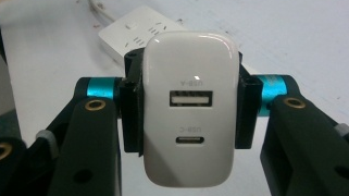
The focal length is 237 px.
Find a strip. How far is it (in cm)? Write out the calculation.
Location: (142, 30)
Endpoints: (106, 48), (166, 16)
Size in pixels = √((166 - 106)² + (48 - 16)²) = 68 px
Real size ≈ 9.2 cm
Distance from the camera = focal length × real size / size in pixels = 237 × 9.2 / 68 = 32.1 cm
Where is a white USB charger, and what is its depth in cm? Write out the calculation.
Location: (188, 112)
Endpoints: (190, 31), (190, 186)
Size in pixels = 186 - 31 = 155 px
Real size ≈ 6.1 cm
Distance from the camera = focal length × real size / size in pixels = 237 × 6.1 / 155 = 9.3 cm
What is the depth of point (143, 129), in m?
0.094
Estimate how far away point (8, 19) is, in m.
0.442
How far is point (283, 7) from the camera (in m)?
0.350
